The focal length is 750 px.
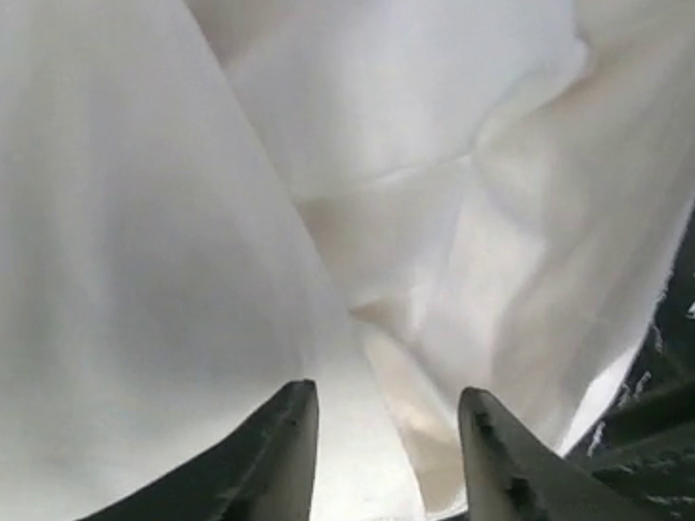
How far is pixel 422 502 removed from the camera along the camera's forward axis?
0.200 m

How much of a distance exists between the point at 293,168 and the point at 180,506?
0.284ft

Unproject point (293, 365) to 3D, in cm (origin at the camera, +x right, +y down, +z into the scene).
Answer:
(-1.2, 2.4, 16.6)

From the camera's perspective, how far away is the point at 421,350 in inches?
7.34

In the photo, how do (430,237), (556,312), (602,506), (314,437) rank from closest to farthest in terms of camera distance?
(602,506) < (314,437) < (430,237) < (556,312)

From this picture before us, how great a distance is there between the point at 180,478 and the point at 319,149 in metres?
0.081

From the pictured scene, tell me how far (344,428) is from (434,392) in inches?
1.26

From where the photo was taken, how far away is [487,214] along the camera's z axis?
0.176 metres

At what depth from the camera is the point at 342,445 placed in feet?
0.574

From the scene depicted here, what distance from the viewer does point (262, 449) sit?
106 millimetres

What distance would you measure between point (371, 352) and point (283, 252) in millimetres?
37

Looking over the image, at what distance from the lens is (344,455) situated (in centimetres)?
17.7

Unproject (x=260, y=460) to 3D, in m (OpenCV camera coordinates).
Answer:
(-0.012, 0.027, 0.101)

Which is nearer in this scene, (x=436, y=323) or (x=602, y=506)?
(x=602, y=506)

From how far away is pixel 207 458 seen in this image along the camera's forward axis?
0.334ft

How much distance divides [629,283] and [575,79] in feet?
0.214

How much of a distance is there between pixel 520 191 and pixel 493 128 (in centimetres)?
1.8

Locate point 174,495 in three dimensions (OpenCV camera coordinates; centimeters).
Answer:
(-2.1, 2.8, 8.9)

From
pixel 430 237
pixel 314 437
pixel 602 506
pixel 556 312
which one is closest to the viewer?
pixel 602 506

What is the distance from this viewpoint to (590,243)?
0.632 feet

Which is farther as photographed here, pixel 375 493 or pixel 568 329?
pixel 568 329

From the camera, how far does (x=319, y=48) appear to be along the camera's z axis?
0.149 meters

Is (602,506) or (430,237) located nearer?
(602,506)
